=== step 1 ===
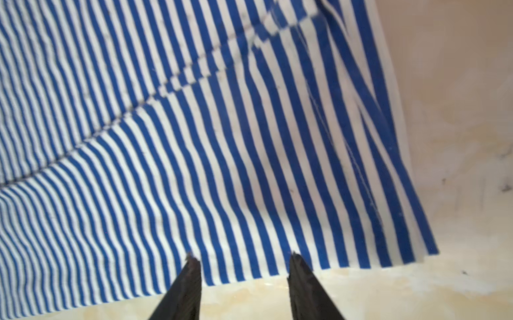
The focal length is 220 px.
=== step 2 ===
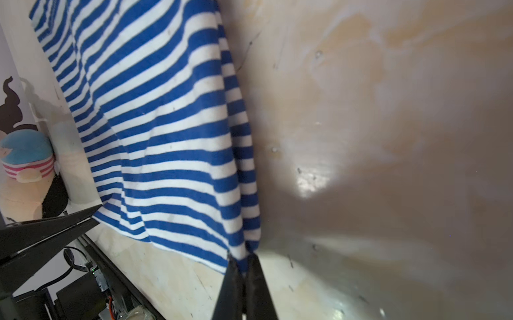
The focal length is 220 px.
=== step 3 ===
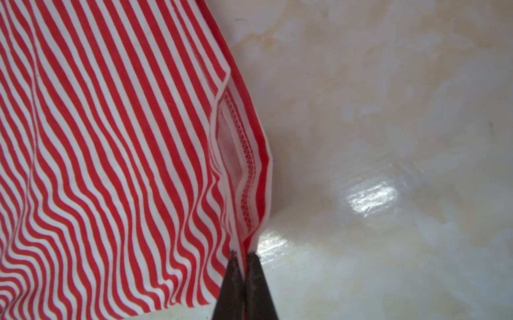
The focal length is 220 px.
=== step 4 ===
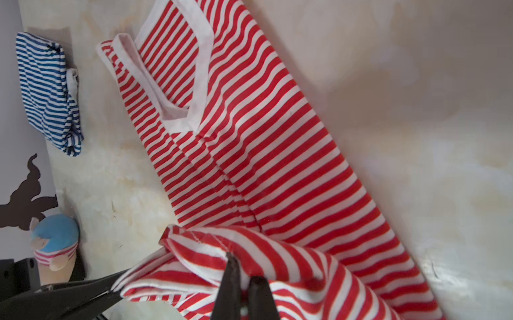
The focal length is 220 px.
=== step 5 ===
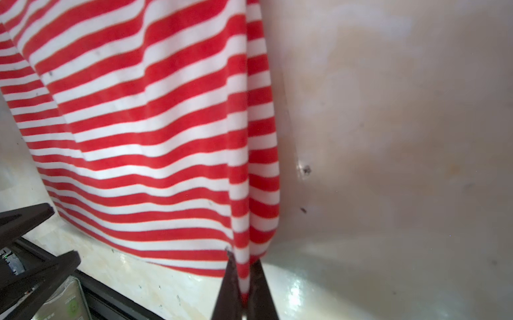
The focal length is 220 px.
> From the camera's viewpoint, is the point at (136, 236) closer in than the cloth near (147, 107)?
nope
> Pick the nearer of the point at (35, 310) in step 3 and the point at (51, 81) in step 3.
the point at (51, 81) in step 3
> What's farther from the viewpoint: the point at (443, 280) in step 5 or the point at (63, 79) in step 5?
the point at (63, 79) in step 5
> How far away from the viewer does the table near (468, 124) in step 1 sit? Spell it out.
four inches
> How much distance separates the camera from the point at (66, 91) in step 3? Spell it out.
five inches
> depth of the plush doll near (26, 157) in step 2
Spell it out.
fourteen inches
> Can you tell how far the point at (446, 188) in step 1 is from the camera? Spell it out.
four inches
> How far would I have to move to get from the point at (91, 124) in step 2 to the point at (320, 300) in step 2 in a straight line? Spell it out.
eight inches
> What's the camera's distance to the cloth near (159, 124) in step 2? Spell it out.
four inches
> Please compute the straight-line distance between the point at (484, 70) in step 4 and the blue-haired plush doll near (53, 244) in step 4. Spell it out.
twenty-four inches
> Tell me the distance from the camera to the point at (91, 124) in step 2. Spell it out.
seven inches
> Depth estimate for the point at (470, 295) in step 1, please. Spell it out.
five inches
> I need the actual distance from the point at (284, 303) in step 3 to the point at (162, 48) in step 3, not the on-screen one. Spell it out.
six inches
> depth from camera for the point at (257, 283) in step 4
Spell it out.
three inches
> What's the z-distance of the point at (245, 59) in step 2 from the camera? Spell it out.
three inches
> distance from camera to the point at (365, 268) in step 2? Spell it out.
three inches
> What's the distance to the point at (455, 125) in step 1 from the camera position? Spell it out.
four inches
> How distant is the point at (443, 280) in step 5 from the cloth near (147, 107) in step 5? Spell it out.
five inches
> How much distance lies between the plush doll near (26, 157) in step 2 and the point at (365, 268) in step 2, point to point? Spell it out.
twenty-one inches
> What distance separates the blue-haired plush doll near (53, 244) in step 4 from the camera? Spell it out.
sixteen inches
